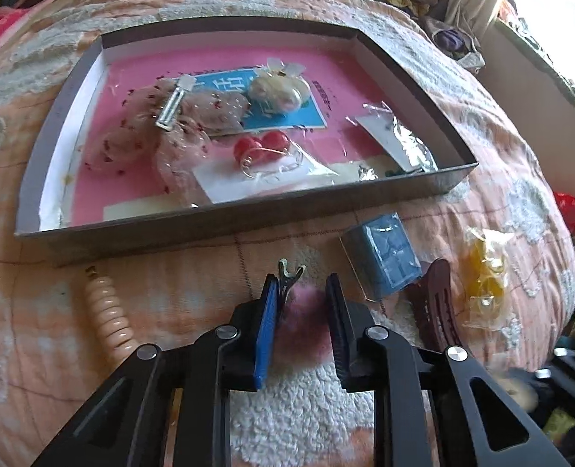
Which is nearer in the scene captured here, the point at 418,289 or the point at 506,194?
the point at 418,289

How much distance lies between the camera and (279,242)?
0.143 m

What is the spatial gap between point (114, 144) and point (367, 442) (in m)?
0.224

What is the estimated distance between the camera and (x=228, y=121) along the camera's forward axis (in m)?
0.153

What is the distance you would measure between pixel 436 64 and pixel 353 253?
0.441 metres

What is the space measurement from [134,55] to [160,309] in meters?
0.248

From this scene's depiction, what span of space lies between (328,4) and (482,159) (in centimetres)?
45.2

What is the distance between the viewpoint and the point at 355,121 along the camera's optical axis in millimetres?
198

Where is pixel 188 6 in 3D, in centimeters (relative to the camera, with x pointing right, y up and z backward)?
(-16.0, 34.6, -26.9)

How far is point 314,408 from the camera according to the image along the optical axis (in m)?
0.113

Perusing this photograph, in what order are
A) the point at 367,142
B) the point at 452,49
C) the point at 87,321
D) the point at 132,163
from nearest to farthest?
the point at 87,321 → the point at 132,163 → the point at 367,142 → the point at 452,49

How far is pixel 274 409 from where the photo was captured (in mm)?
109

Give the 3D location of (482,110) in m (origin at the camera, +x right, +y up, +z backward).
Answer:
(0.288, 0.180, -0.279)

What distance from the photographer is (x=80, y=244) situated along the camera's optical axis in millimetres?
94

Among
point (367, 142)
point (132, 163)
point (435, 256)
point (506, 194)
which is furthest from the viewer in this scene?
point (506, 194)

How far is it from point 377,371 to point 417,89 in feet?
0.796

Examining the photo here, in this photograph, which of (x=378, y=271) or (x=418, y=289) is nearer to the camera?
(x=378, y=271)

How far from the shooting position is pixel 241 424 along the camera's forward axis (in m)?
0.102

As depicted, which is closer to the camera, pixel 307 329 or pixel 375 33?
pixel 307 329

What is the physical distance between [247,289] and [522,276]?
25.8 centimetres

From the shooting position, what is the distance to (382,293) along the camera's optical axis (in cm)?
13.2

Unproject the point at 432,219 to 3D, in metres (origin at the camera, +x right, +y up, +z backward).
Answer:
(0.108, 0.010, -0.175)

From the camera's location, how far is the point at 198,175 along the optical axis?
130 mm
